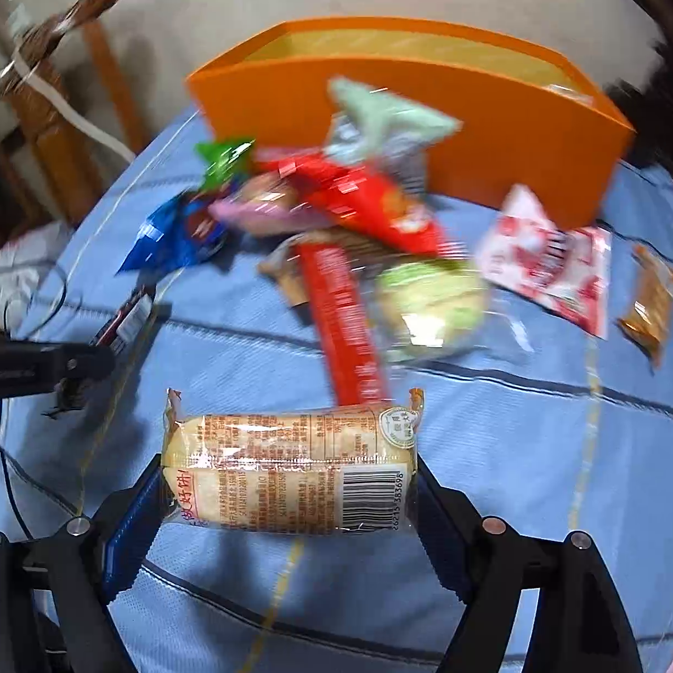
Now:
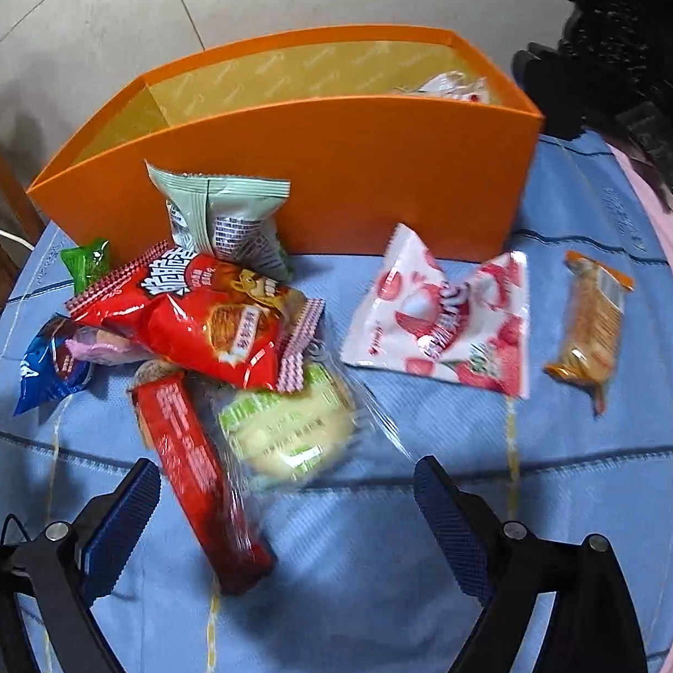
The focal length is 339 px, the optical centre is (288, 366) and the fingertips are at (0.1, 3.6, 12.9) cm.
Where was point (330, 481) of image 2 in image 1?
[455, 365]
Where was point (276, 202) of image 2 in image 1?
[445, 133]
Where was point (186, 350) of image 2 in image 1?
[366, 213]
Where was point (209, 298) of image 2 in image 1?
[383, 183]
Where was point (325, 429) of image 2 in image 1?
[471, 302]
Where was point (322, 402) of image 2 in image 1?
[471, 283]
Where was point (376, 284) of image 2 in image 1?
[495, 223]
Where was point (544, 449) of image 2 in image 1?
[615, 383]
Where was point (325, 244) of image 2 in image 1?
[450, 188]
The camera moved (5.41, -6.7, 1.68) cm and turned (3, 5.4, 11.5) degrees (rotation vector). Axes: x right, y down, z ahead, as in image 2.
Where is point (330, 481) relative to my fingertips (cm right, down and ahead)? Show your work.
In image 1: (455, 365)
Lens distortion: noticeable, but triangulation still works here
Without the rotation = (455, 365) rotated by (-3, -5.4, -11.5) degrees = (415, 354)
Parallax in y = 354 - 481 = -127 px
Pixels from centre = 354 - 366 = -12 px
Depth = (focal length * move down - pixels from centre * move ahead) / parallax = (339 * (-6.7) - (-12) * 1.68) / (-127) = (-2271.3 - (-20.16)) / (-127) = -2251.14 / (-127) = 17.7 cm
Right of the camera ≈ 2.3 cm
Down from the camera ≈ 6.3 cm
From the fingertips = (right, down, depth) - fingertips = (2.3, 6.3, 17.7) - (0.1, 3.6, 12.9) = (2.2, 2.7, 4.8) cm
Between the fingers? no
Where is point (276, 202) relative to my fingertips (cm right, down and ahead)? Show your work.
In image 1: (445, 133)
Lens distortion: too large to triangulate
Depth ≈ 14.8 cm
Right of the camera ≈ -0.6 cm
Down from the camera ≈ -7.8 cm
From the fingertips = (right, down, depth) - fingertips = (-0.6, -7.8, 14.8) - (0.1, 3.6, 12.9) = (-0.7, -11.4, 1.9) cm
Between the fingers? no
